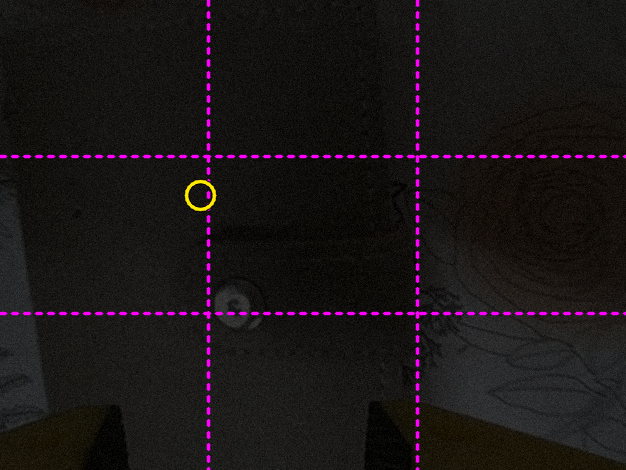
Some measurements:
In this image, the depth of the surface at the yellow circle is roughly 12.4 cm.
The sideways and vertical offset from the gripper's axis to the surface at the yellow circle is 0.8 cm left and 1.6 cm up.
